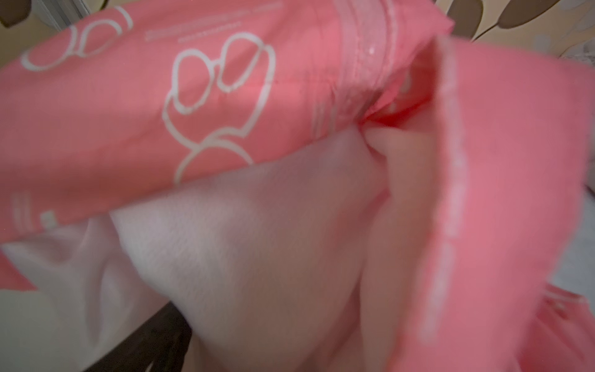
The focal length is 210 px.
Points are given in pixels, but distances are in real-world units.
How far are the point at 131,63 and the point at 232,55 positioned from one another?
1.41 inches

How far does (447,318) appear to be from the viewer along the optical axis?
0.07 m

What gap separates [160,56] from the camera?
0.237 ft

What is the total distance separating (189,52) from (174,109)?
1.9 cm

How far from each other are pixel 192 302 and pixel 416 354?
7.9 centimetres

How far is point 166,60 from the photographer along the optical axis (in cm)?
7.2

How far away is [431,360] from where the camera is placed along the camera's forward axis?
0.219 feet

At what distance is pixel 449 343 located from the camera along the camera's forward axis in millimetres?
65

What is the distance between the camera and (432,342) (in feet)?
0.22

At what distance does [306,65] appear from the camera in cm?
6.7

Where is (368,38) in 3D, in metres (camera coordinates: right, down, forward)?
(0.022, -0.043, 0.065)

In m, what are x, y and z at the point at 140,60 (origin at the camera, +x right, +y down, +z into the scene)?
(-0.054, -0.041, 0.072)

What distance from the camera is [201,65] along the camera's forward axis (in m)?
0.07

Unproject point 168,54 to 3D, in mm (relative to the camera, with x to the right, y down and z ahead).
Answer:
(-45, -42, 72)

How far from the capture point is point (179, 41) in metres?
0.07
